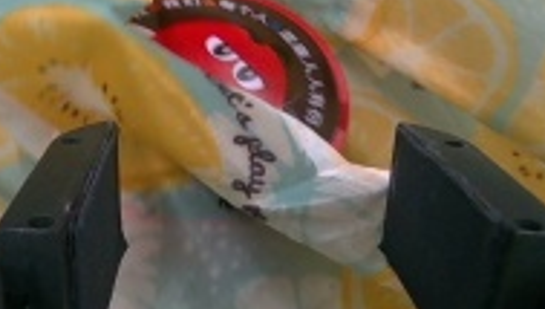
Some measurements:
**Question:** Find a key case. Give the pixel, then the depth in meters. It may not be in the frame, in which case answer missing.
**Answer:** missing

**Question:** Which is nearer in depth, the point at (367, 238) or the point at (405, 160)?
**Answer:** The point at (405, 160)

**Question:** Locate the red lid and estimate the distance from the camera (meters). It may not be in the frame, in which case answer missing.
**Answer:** (246, 62), 0.141 metres

